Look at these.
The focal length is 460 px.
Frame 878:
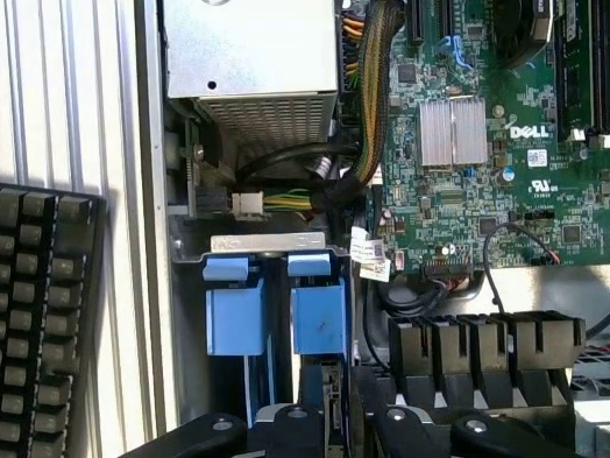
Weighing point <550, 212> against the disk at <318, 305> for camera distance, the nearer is the disk at <318, 305>.
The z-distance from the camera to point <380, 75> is 24 centimetres.
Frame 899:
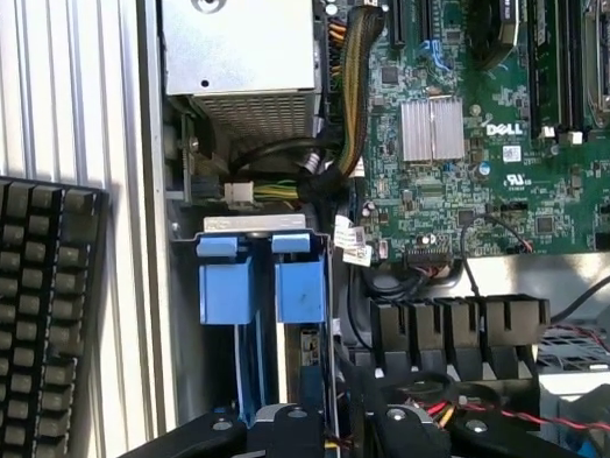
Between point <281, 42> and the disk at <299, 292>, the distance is 11 centimetres.
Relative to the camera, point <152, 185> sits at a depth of 19 centimetres.
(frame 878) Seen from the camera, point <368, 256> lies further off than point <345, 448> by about 7 centimetres.
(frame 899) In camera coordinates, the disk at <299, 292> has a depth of 20 centimetres.
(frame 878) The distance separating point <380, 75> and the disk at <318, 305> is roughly 13 centimetres.
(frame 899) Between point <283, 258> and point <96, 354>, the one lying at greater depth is point <96, 354>.
